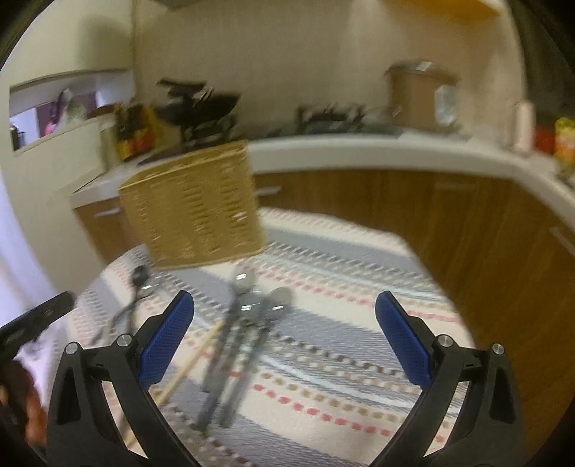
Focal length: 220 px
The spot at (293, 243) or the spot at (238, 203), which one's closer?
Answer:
spot at (238, 203)
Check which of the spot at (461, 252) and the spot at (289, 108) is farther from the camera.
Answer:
spot at (289, 108)
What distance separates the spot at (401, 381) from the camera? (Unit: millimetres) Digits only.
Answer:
140
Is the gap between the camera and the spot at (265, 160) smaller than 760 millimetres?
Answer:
Yes.
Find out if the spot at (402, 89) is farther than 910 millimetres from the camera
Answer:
No.
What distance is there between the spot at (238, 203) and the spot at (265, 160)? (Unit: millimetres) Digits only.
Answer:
183
